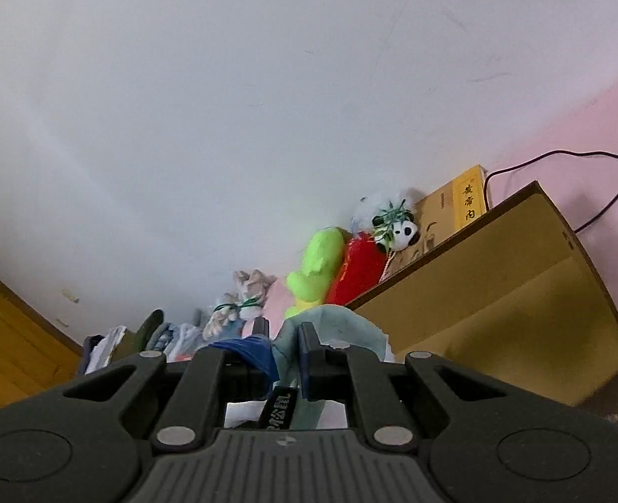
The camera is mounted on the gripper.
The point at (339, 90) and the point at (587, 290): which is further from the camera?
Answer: The point at (339, 90).
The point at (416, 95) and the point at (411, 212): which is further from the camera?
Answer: The point at (411, 212).
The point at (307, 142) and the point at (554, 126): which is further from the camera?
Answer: The point at (307, 142).
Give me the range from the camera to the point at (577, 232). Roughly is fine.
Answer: Around 33 cm.
